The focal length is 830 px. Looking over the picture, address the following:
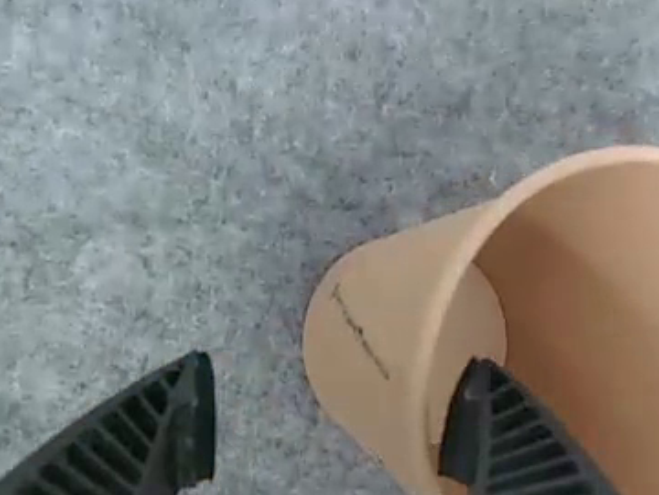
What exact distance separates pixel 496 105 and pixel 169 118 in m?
0.084

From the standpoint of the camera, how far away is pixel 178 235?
193mm

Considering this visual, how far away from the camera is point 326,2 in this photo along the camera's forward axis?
206 millimetres

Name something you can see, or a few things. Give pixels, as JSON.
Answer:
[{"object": "tilted cup", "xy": [592, 362]}]

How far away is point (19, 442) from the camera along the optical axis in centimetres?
18.2

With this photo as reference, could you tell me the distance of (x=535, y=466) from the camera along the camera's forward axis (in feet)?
0.350

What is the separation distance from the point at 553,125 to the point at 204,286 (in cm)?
10.1

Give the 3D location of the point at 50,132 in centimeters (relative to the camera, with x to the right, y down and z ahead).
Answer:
(-6.4, -2.6, 18.5)

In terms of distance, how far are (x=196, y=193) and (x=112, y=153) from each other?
0.071 feet

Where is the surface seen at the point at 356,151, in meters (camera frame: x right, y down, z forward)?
(0.007, -0.024, 0.207)

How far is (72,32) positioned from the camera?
188 millimetres

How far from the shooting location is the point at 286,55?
203 mm

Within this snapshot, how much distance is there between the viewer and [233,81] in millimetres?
199

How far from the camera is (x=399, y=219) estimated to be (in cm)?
21.0
